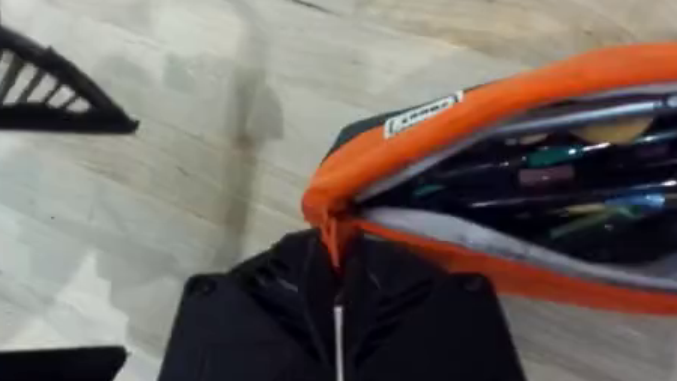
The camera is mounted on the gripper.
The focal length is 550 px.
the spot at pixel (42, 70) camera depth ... 18.3 cm
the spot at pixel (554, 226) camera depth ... 23.9 cm
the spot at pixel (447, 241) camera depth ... 21.1 cm
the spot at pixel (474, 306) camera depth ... 13.1 cm
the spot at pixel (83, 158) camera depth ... 35.4 cm
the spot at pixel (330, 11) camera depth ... 30.3 cm
